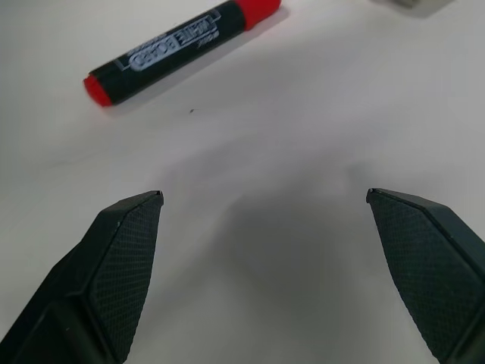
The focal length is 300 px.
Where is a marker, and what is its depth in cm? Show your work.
Pixel: (181, 43)
Endpoints: (174, 28), (192, 61)
Apparent span = √((192 - 174)² + (61 - 28)²) = 38 px
Real span ≈ 1.8 cm
Depth = focal length · real span / apparent span = 300 · 1.8 / 38 = 14.2 cm
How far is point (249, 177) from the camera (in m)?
0.125
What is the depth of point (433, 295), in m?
0.068
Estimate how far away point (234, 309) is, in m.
0.095
